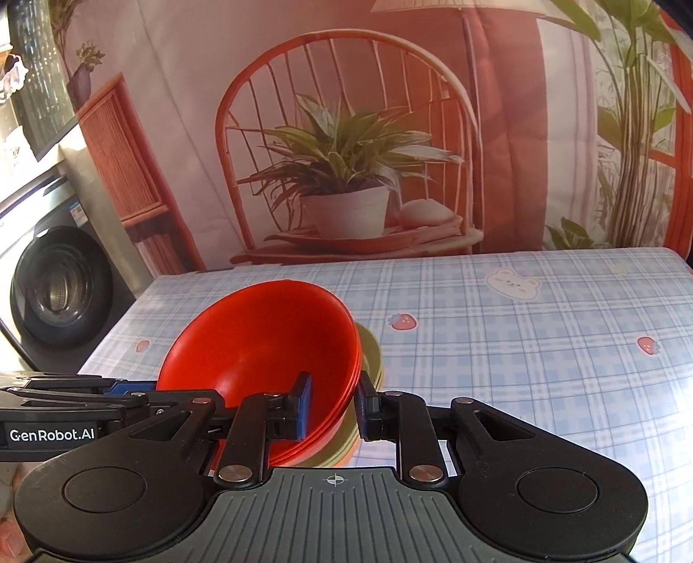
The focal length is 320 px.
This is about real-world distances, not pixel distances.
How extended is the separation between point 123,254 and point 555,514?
159.9cm

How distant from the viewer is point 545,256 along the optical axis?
36.3cm

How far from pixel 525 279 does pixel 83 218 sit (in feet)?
5.135

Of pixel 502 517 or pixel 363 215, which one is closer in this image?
pixel 502 517

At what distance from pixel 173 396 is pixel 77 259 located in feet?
4.646

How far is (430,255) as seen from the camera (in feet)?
1.782

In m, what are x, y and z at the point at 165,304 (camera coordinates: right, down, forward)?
(-0.279, 0.004, 0.498)

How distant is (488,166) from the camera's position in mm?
426

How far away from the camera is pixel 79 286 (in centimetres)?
112.5

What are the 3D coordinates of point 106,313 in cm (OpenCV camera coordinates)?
(-98.4, 4.7, 117.5)

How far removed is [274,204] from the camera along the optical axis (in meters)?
0.538

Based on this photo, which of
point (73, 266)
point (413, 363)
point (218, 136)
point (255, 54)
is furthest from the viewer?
point (73, 266)

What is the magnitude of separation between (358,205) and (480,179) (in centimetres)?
20.2

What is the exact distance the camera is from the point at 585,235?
1.432ft

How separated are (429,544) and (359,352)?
97 millimetres

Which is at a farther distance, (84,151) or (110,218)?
(110,218)

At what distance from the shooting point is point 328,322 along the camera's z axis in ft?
0.527

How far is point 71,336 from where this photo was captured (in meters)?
1.001

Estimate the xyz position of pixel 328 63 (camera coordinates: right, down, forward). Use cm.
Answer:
(-0.5, -33.3, 36.3)

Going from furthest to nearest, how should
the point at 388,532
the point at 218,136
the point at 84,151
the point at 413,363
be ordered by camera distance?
the point at 84,151
the point at 218,136
the point at 413,363
the point at 388,532

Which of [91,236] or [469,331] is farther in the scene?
[91,236]

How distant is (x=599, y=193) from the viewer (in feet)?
1.245

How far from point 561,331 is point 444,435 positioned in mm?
267
